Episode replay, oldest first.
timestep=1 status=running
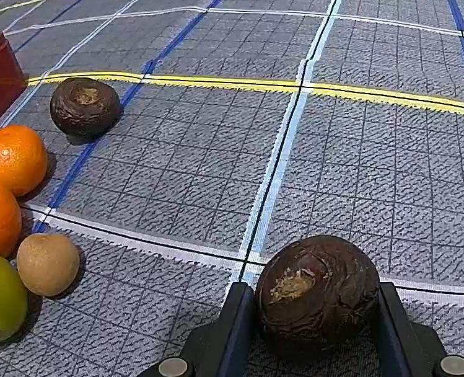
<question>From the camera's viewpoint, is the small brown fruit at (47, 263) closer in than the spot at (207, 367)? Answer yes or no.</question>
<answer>No</answer>
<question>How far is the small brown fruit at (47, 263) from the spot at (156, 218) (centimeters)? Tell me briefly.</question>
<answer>Estimated: 5.1 centimeters.</answer>
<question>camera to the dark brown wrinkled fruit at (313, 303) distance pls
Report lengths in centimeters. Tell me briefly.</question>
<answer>Somewhere near 9.8 centimeters.</answer>
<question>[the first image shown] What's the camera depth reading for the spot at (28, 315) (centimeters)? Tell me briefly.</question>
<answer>It's 14.0 centimeters away.</answer>
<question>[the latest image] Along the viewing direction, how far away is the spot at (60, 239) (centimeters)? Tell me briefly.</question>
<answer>14.3 centimeters.</answer>
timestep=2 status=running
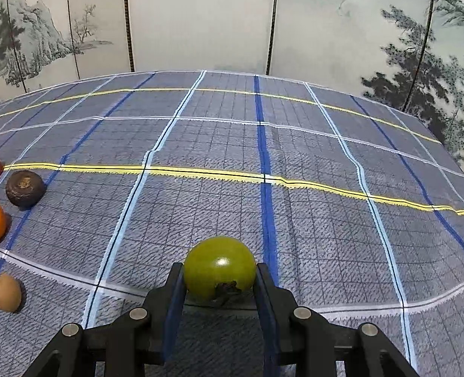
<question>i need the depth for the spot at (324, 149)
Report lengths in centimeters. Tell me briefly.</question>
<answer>Roughly 24.3 centimeters.</answer>
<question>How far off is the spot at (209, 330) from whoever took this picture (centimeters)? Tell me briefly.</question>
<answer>It's 10.5 centimeters away.</answer>
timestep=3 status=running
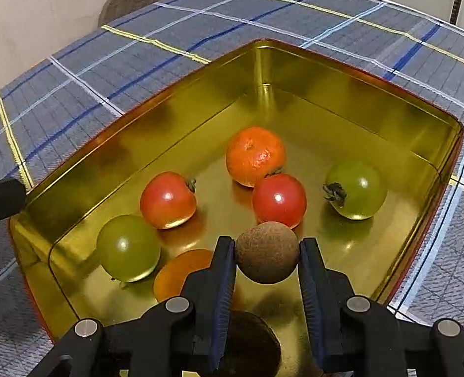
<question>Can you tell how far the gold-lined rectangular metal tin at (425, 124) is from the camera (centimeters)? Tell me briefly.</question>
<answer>About 16.9 centimeters from the camera.</answer>
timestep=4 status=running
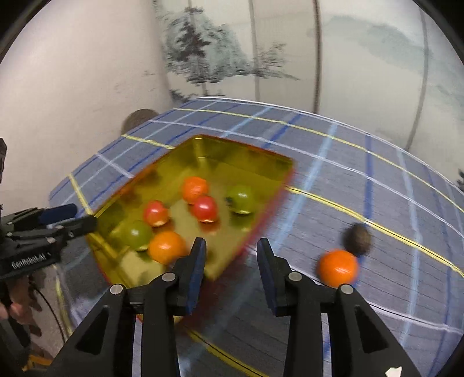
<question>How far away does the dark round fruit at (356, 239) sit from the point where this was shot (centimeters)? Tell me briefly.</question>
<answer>About 14.9 centimeters.</answer>
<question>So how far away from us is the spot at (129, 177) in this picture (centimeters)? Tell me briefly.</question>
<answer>31.0 centimeters or so.</answer>
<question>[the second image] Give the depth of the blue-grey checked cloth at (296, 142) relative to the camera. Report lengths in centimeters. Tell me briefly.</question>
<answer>Somewhere near 24.7 centimeters.</answer>
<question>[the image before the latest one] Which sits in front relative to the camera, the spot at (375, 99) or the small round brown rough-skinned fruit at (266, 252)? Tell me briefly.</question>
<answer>The nearer one is the small round brown rough-skinned fruit at (266, 252).</answer>
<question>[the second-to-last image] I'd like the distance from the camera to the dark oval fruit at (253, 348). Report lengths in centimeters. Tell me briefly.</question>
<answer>Approximately 11.4 centimeters.</answer>
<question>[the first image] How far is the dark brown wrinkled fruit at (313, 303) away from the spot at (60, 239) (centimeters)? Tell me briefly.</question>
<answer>The distance is about 10.3 centimeters.</answer>
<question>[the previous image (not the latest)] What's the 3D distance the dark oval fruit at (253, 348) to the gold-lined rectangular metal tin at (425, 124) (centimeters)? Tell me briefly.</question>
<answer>~17.0 centimeters</answer>
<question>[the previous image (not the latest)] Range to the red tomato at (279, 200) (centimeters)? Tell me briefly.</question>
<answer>The red tomato at (279, 200) sits about 15.9 centimeters away.</answer>
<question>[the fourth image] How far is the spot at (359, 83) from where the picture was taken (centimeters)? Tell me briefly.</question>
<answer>It's roughly 47.9 centimeters from the lens.</answer>
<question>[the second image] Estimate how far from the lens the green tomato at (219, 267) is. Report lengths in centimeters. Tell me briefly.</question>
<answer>That's 9.6 centimeters.</answer>
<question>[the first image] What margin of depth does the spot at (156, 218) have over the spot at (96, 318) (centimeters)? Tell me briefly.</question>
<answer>It's 2.7 centimeters farther away.</answer>
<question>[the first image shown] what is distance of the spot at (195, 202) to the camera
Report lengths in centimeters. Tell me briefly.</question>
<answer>It's roughly 16.3 centimeters from the lens.</answer>
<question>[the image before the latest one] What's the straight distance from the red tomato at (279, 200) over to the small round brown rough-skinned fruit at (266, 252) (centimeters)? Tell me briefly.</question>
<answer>Looks like 5.3 centimeters.</answer>
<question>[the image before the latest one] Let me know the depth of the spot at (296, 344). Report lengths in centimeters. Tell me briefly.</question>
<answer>Around 13.7 centimeters.</answer>
